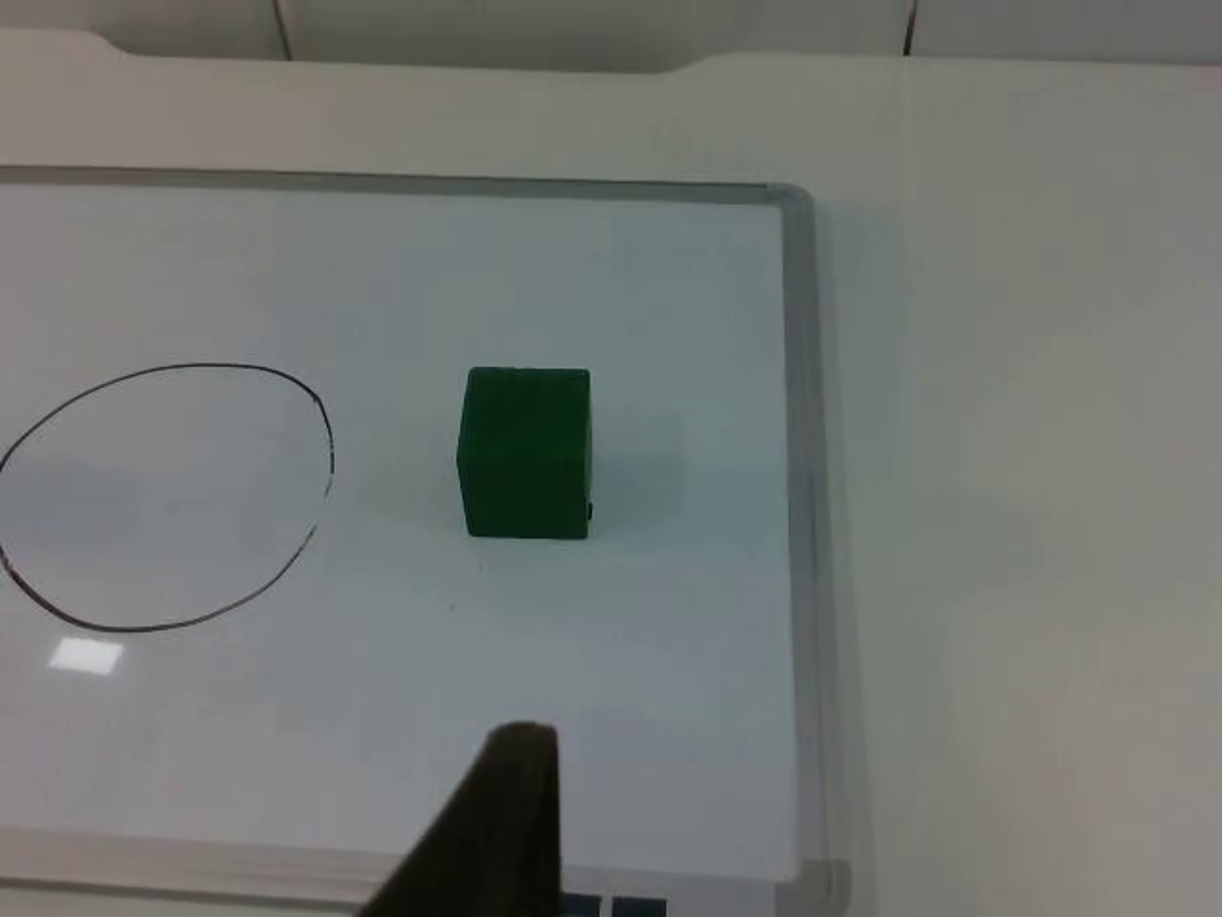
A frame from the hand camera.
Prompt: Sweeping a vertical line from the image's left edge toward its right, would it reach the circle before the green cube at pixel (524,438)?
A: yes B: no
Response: A: yes

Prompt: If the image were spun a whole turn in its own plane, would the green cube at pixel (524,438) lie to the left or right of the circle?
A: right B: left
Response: A: right

